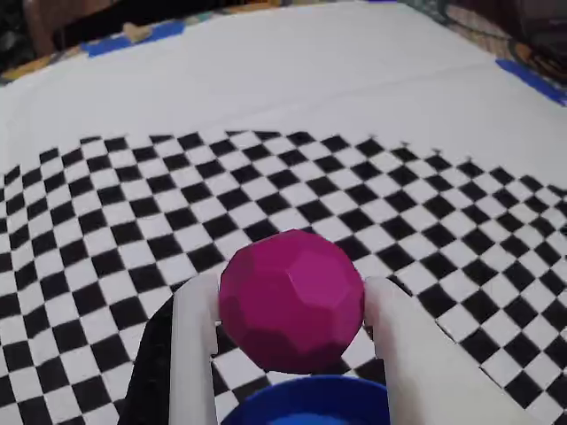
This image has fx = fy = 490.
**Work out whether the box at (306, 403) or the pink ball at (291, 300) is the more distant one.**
box

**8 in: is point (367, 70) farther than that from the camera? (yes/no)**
yes

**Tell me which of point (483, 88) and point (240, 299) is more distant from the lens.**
point (483, 88)

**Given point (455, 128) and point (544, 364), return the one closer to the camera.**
point (544, 364)

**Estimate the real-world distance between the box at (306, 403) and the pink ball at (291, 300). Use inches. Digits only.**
4.7

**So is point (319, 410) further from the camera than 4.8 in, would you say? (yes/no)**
yes

